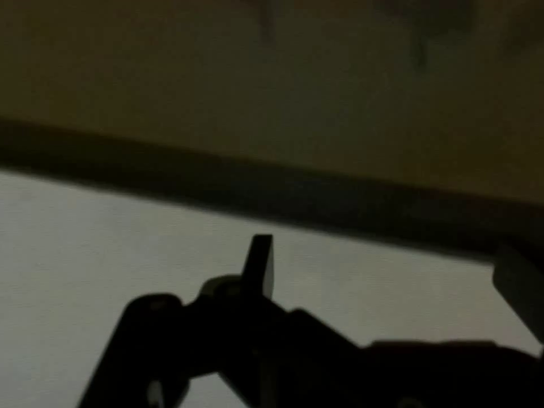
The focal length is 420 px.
Compute the depth of the wall near (303, 102) in camera coordinates.
11.0 in
Compute the depth of the spot at (266, 382) in camera coordinates.
3.9 in
Compute the depth of the spot at (443, 272) in camera coordinates.
9.1 in
Compute the depth of the spot at (246, 263) in camera coordinates.
5.2 in
Compute the depth of the spot at (113, 59) in camera coordinates.
12.3 in
Compute the depth of the spot at (115, 281) in camera coordinates.
12.2 in
Between the wall near (303, 102) and the spot at (485, 227), what's the distance?
5.7 in
Estimate the camera's range to the spot at (524, 212).
9.7 in
